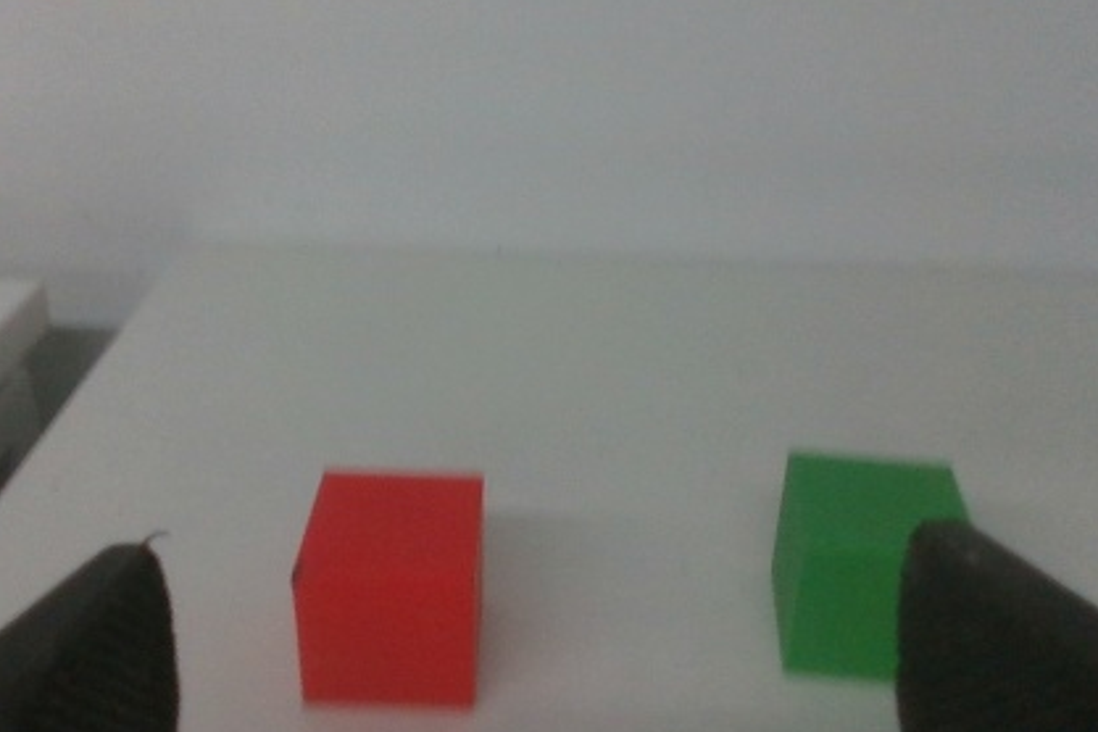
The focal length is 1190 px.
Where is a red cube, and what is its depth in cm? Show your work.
Location: (388, 591)
Endpoints: (384, 708), (390, 473)
Apparent span = sqrt((390 - 384)^2 + (708 - 473)^2) = 235 px
True span: about 7.1 cm
Depth = focal length * true span / apparent span = 1190 * 7.1 / 235 = 36.0 cm
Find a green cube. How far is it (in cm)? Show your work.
Location: (864, 564)
Endpoints: (856, 677), (876, 459)
Apparent span = sqrt((876 - 856)^2 + (677 - 459)^2) = 219 px
True span: about 7.1 cm
Depth = focal length * true span / apparent span = 1190 * 7.1 / 219 = 38.6 cm
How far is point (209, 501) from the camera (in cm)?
46.3
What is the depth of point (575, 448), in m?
0.498
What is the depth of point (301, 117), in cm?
64.3
